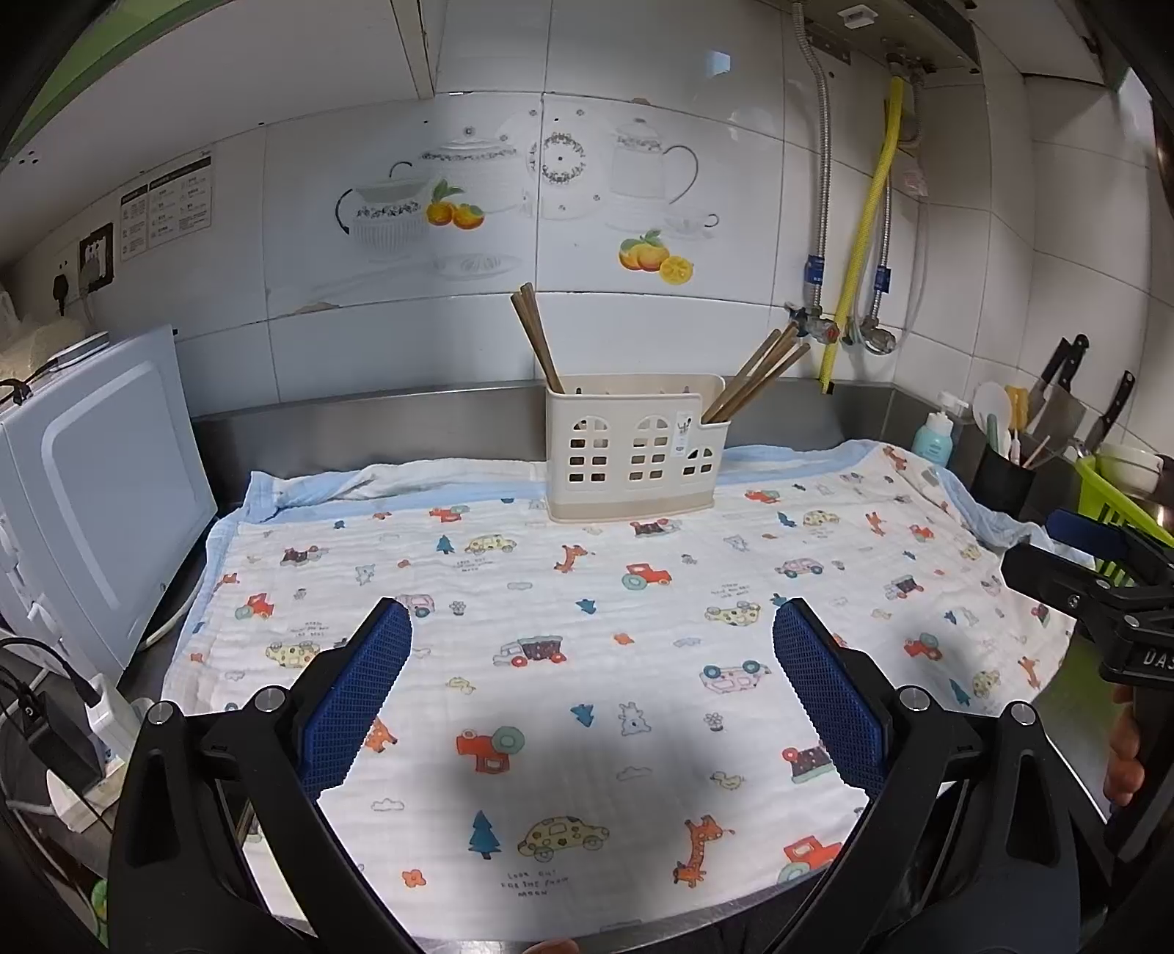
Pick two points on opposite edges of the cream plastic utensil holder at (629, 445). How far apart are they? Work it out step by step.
Physical size ≈ 15.6 cm
Edge pixels: (636, 374), (638, 518)
Size in the image = sqrt((638 - 636)^2 + (518 - 374)^2) = 144 px
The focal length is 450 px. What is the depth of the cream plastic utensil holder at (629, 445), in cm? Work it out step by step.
Distance from the camera = focal length * physical size / size in the image = 450 * 15.6 / 144 = 48.8 cm
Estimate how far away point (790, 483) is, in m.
0.577
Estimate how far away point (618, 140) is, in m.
0.424
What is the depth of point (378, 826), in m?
0.182
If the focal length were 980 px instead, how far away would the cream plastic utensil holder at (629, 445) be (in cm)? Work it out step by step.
Distance from the camera = focal length * physical size / size in the image = 980 * 15.6 / 144 = 106.2 cm
